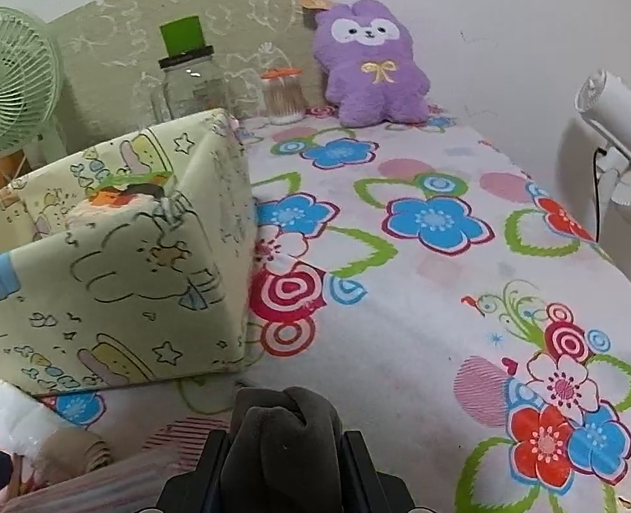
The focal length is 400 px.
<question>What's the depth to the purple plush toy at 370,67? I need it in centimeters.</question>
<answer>46.7</answer>
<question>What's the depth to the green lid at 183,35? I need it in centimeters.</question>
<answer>42.7</answer>
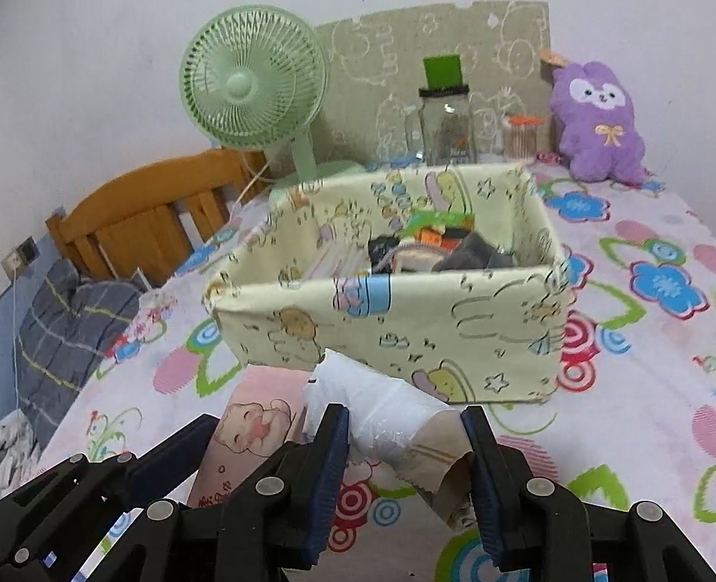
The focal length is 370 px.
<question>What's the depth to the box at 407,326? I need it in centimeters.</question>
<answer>17.5</answer>
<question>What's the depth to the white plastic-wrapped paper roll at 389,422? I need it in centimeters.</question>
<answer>11.5</answer>
